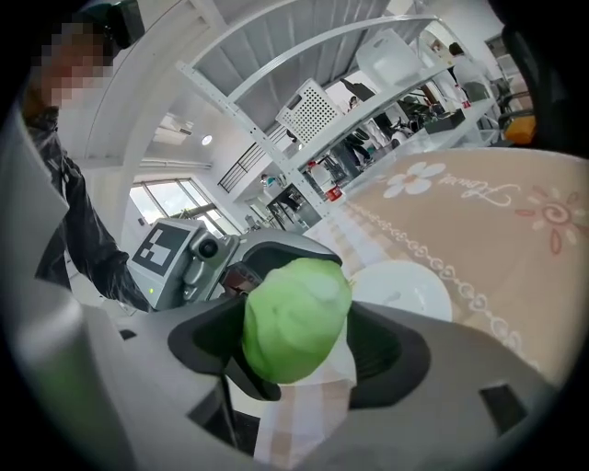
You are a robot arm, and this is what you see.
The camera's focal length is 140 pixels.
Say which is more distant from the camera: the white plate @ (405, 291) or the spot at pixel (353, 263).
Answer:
the spot at pixel (353, 263)
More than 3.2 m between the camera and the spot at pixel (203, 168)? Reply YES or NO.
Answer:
YES
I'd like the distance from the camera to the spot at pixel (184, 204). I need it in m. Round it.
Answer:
around 4.23 m
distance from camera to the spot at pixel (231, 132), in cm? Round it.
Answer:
around 496 cm
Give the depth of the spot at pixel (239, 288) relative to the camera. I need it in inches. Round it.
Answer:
around 7 in
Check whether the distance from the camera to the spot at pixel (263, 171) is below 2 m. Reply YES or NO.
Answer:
NO
